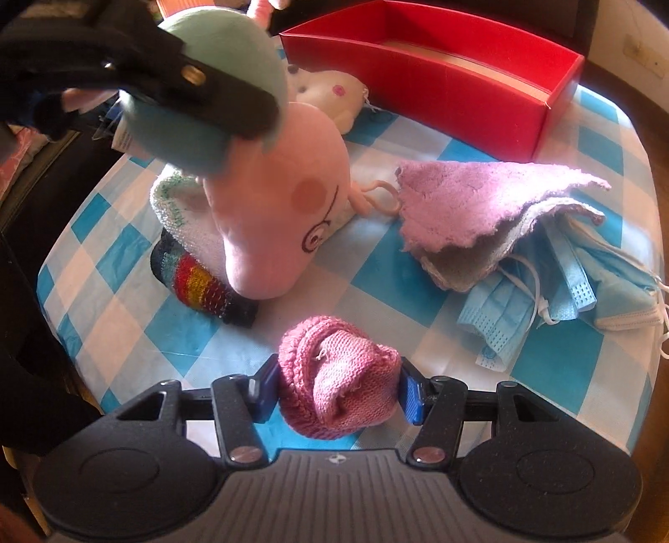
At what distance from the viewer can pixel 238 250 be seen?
0.13m

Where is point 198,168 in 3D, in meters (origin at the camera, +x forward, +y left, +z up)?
(0.098, 0.050, 0.044)

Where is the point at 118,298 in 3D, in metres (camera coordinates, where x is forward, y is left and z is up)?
(0.210, 0.179, -0.006)

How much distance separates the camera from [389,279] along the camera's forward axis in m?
0.18

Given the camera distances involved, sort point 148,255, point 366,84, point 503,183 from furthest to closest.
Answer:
1. point 366,84
2. point 148,255
3. point 503,183

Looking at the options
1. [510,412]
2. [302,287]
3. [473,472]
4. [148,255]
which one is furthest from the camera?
[148,255]

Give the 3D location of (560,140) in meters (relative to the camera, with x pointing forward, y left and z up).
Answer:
(0.208, -0.207, 0.138)

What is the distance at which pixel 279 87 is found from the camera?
9.6 centimetres

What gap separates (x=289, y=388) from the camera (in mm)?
113

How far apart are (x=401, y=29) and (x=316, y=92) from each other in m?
0.25

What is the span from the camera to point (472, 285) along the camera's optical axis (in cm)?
14.7

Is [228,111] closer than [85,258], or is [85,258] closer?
[228,111]

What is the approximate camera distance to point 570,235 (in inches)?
5.31

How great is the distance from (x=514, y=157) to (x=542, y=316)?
134 mm

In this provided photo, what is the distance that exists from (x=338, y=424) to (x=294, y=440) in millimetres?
56

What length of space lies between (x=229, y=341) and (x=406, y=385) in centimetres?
11.7

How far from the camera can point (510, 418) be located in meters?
0.07

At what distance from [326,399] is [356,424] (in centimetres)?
1.8

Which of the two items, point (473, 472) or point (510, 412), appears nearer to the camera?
point (473, 472)

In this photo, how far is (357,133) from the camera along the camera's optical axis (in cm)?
24.4

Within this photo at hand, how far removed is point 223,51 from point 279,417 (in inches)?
6.61

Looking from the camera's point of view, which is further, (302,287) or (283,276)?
(302,287)

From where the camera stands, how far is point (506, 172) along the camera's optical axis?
0.14 m
